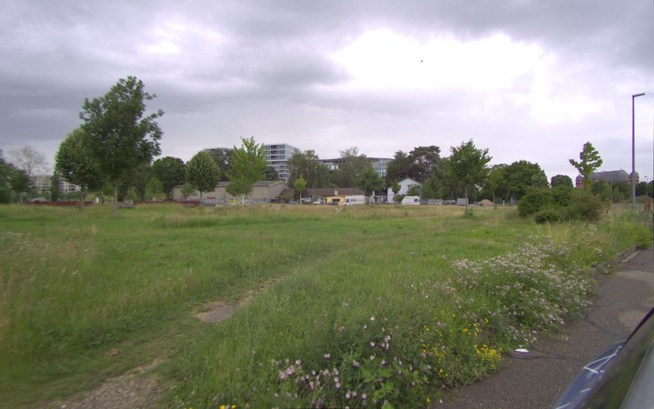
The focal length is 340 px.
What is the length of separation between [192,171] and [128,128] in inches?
892

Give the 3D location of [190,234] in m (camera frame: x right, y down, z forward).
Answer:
(-5.12, 1.25, 13.10)

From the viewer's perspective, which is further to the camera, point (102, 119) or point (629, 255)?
point (102, 119)

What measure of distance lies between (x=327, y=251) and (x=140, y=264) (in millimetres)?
4398

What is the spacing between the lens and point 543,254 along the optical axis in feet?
17.1

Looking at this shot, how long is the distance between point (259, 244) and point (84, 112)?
18.1 m

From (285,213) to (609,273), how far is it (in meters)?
17.8

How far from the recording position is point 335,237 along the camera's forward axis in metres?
11.0

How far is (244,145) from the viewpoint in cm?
3148

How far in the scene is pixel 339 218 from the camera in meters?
21.2

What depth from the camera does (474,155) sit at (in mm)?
22788

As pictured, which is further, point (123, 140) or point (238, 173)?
point (238, 173)

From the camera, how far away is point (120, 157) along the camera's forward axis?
70.2 feet

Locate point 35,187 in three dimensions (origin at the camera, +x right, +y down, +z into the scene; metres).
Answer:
(-61.02, -2.71, 71.92)

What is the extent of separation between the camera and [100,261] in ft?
23.5

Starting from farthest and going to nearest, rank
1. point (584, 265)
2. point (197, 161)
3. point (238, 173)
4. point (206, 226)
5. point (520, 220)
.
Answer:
1. point (197, 161)
2. point (238, 173)
3. point (520, 220)
4. point (206, 226)
5. point (584, 265)

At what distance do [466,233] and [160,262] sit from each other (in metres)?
10.3

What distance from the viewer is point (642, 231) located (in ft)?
36.9

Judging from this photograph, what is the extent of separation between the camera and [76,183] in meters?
31.0

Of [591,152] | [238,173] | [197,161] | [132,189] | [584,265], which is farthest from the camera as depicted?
[132,189]

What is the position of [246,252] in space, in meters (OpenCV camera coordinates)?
(-1.80, 1.19, 7.98)

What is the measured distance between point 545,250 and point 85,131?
77.2ft

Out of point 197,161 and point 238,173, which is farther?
point 197,161
